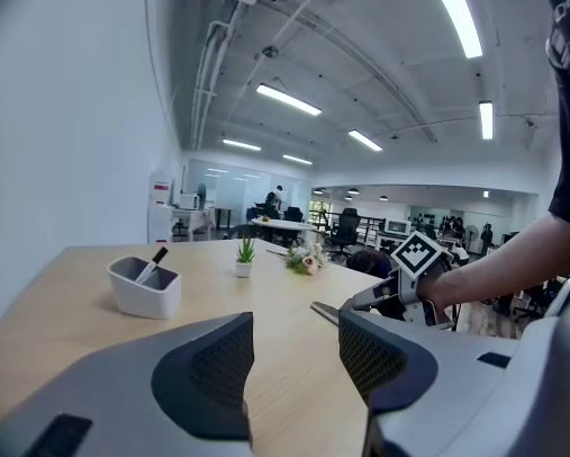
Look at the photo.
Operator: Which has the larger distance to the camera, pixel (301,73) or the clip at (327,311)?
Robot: pixel (301,73)
